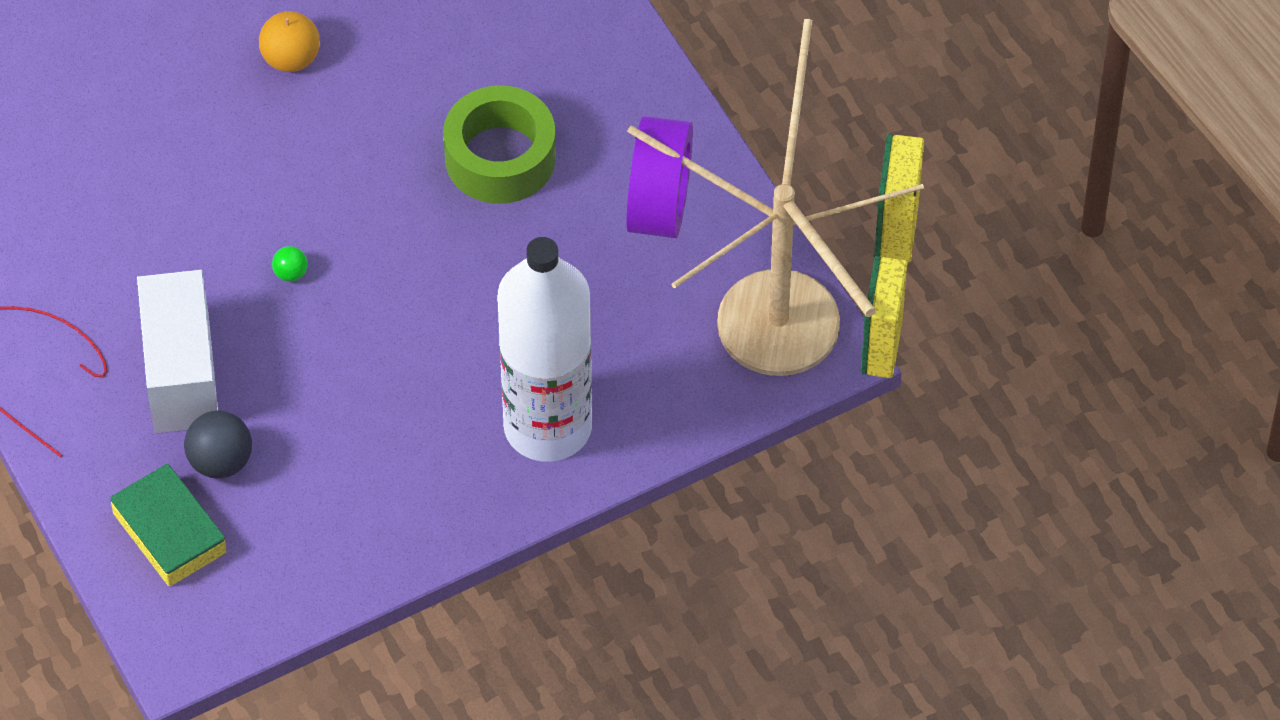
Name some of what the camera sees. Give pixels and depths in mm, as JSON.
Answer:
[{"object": "sponge", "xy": [901, 206], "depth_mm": 4646}, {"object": "ball", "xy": [218, 444], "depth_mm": 4646}]

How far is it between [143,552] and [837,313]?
0.734m

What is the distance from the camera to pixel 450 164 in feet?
15.957

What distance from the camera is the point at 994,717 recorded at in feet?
17.954

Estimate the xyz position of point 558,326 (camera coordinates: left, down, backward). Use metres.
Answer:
(0.077, -0.032, -4.509)

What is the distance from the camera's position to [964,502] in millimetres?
5625

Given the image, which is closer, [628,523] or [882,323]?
[882,323]

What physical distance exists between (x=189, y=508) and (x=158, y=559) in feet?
0.208

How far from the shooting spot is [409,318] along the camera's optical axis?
15.740ft

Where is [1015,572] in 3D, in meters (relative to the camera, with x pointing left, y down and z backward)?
(-0.439, 0.248, -5.575)

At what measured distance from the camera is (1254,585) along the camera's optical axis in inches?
219.10

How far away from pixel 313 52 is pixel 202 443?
49.8 centimetres

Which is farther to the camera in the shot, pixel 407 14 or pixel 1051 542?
pixel 1051 542

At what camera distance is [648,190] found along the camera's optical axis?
4.628 metres

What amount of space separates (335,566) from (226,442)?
0.161 m

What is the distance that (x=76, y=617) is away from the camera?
5543mm

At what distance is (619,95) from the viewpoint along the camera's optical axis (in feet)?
16.222

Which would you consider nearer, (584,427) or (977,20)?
(584,427)
